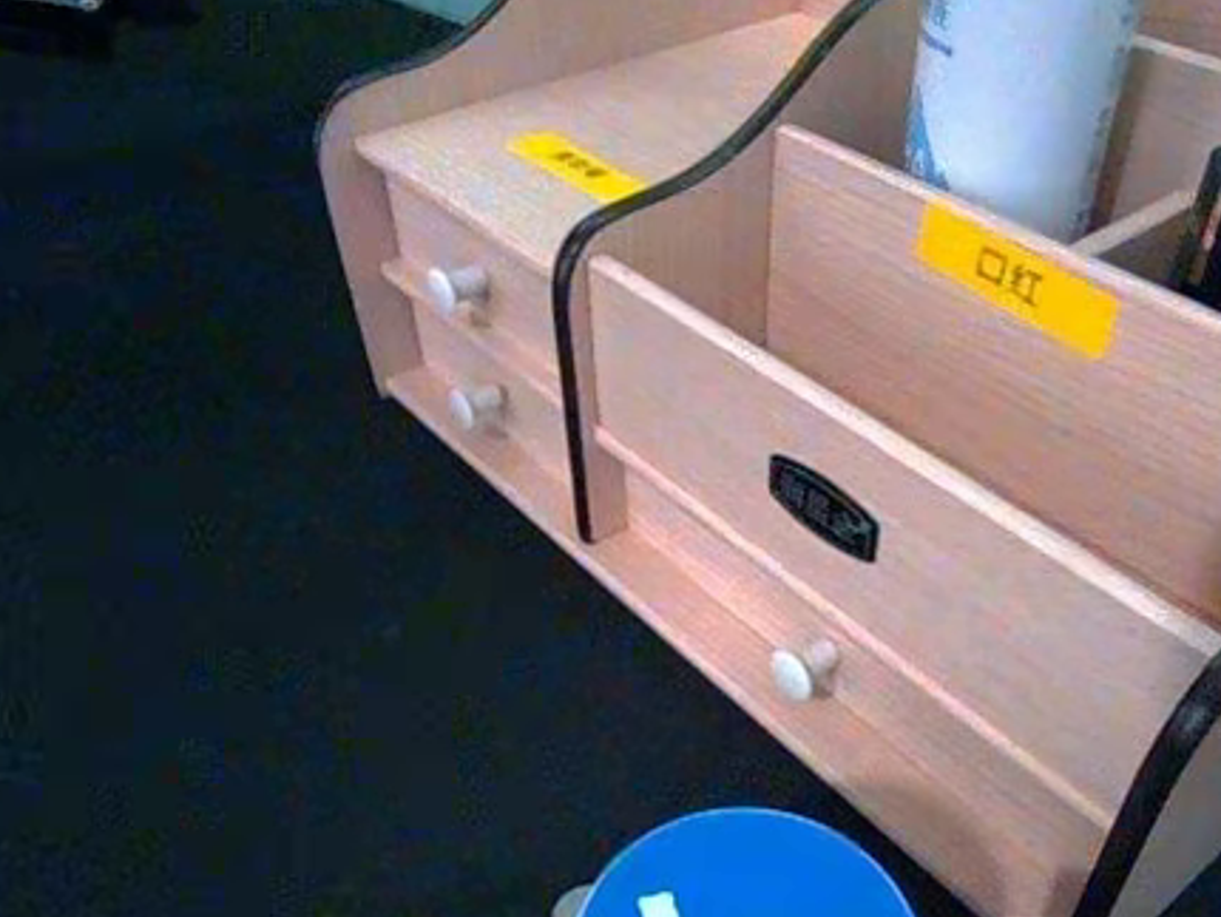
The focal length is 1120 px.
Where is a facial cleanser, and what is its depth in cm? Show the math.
Pixel: (1023, 66)
Endpoints: (920, 36), (1121, 84)
Size in the image = √((1121 - 920)² + (84 - 36)²) = 207 px
Actual size ≈ 4.3 cm
Depth = focal length · actual size / size in the image = 1120 · 4.3 / 207 = 23.3 cm
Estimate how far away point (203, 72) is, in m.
0.572
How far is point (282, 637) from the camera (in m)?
0.291
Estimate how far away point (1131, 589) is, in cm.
17.3
